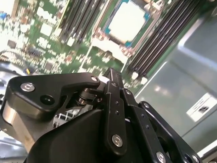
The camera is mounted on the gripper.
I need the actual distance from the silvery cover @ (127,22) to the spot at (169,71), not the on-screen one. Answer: About 0.10 m
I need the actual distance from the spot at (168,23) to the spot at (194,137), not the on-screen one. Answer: About 0.16 m
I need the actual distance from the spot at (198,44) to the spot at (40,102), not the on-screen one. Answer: About 0.21 m
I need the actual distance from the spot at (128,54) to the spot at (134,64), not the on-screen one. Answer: About 0.02 m
